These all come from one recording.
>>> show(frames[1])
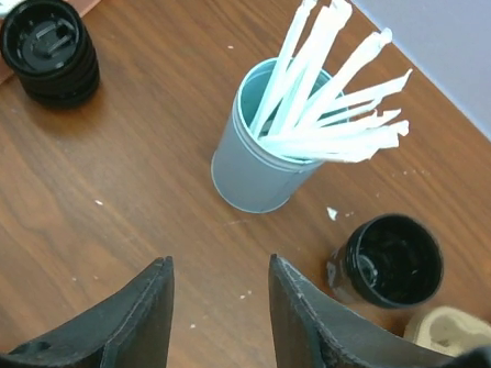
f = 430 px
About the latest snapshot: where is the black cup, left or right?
Right.
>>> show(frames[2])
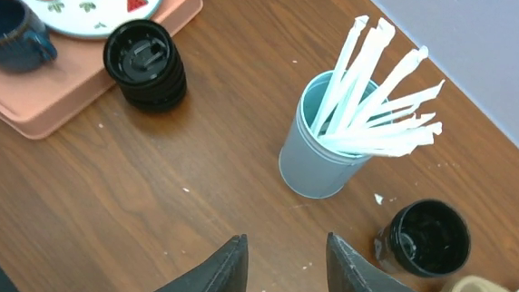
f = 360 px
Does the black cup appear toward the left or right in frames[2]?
Right.
